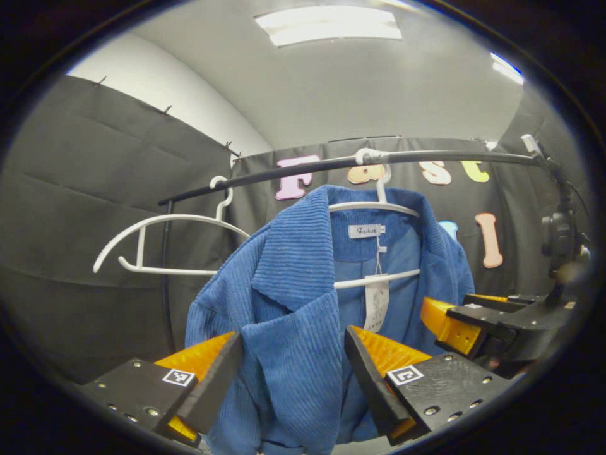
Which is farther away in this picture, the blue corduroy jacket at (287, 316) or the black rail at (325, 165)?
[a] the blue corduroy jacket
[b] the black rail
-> b
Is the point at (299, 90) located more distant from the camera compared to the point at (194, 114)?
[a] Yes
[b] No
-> a
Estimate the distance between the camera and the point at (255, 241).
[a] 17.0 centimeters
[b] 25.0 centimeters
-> a
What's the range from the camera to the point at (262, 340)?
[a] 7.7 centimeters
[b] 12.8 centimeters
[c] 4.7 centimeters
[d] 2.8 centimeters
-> b
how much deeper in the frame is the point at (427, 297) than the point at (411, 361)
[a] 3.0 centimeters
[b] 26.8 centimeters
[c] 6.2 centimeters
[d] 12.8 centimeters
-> d
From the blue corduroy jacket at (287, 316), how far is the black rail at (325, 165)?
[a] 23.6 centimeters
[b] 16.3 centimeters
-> a
